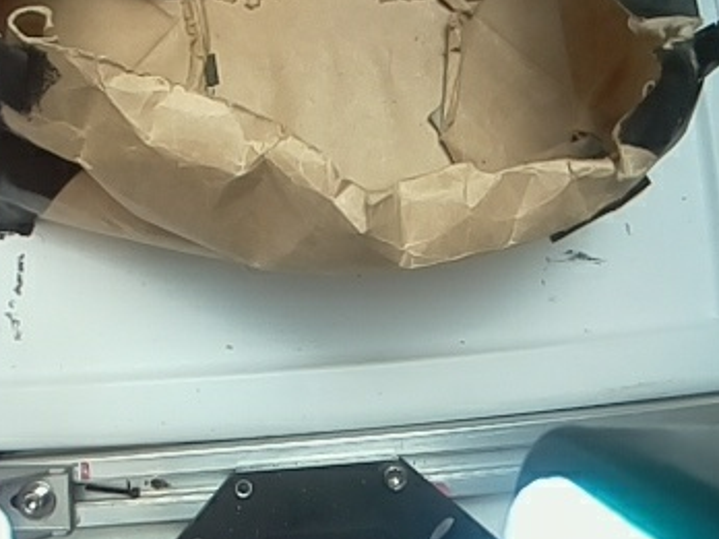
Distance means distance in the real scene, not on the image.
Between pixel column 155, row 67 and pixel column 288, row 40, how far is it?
2.3in
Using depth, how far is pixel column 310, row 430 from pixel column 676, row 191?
7.4in
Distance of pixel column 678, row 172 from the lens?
12.3in
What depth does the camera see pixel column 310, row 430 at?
11.1in
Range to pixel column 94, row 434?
10.6in
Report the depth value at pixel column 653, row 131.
7.9in
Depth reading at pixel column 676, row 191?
12.3in
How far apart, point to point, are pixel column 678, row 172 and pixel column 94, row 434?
10.7in
